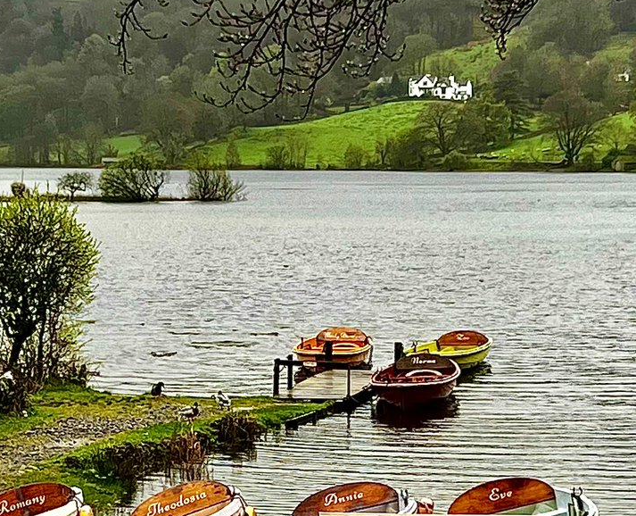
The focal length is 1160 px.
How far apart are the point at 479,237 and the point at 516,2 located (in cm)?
5935

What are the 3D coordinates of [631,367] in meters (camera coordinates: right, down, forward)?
(7.19, 2.51, 26.64)

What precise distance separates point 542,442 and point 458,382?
6.19 m

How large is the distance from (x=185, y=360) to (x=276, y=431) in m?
9.56

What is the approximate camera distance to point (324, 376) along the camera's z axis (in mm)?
24454

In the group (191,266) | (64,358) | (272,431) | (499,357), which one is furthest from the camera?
(191,266)

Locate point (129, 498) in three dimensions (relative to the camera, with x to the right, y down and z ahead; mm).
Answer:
(-2222, 2839, 13893)

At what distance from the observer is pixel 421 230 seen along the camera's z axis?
72.8 m

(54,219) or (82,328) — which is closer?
(54,219)

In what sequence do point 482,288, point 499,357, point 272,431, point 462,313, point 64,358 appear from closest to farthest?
point 272,431, point 64,358, point 499,357, point 462,313, point 482,288

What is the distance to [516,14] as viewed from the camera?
862cm

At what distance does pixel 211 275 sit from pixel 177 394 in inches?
1041

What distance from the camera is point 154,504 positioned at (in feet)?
30.5

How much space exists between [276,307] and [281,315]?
2.05 m

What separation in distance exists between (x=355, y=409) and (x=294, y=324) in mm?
13240

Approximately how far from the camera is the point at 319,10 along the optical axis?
7636mm

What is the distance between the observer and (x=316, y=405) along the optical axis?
69.1 ft

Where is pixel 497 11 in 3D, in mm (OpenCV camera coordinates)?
(1352, -1860, 8706)

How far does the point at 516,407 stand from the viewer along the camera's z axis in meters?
22.0

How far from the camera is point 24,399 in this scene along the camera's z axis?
17.3 meters

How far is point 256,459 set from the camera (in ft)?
54.9

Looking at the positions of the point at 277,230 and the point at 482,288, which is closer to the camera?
the point at 482,288
